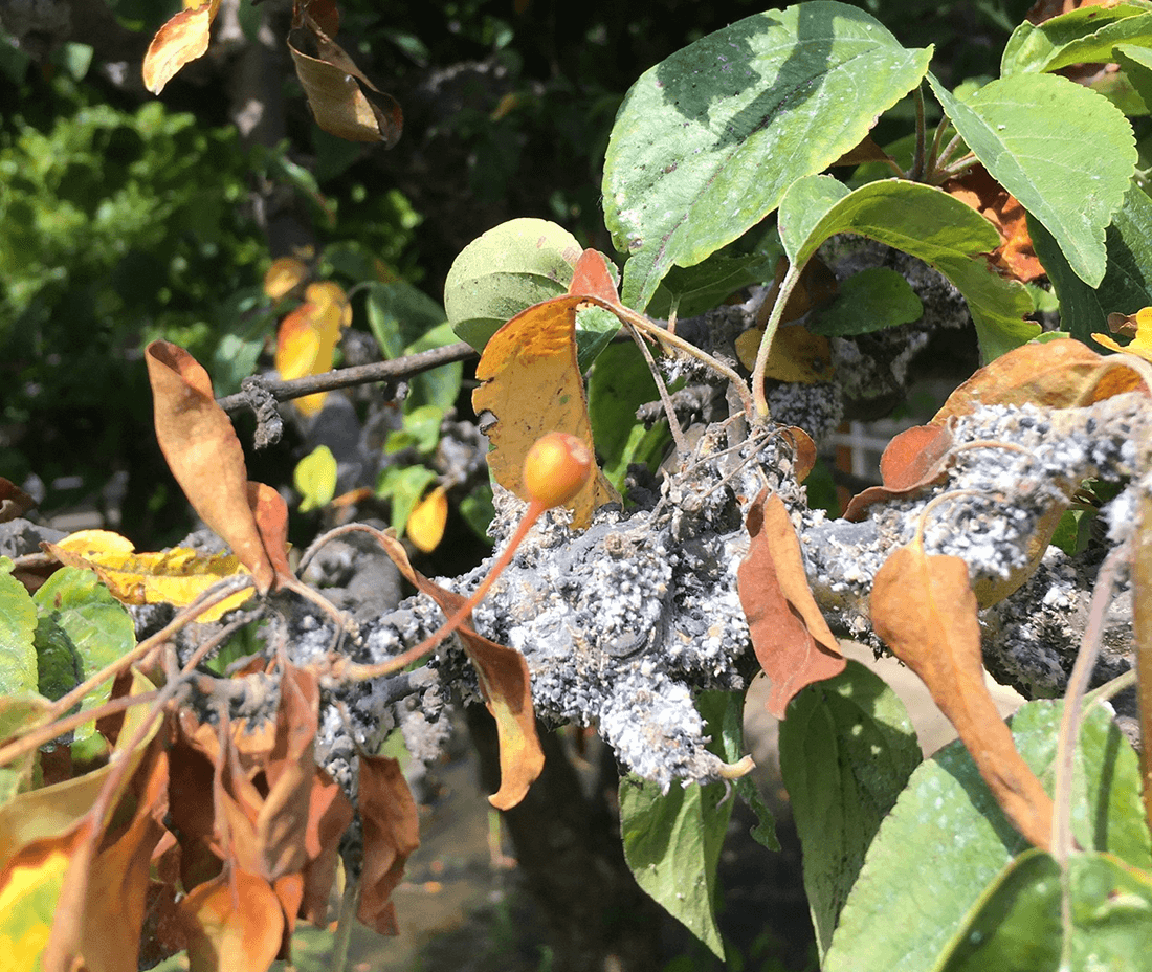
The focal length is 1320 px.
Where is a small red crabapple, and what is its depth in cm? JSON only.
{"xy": [556, 469], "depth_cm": 17.8}
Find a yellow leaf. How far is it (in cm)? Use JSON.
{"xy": [537, 396], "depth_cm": 22.0}
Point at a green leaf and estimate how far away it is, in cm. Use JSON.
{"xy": [842, 778], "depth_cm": 24.9}
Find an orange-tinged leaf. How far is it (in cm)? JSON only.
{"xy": [956, 672], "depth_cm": 17.3}
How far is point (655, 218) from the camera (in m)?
0.224
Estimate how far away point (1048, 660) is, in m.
0.204
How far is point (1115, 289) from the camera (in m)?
0.238
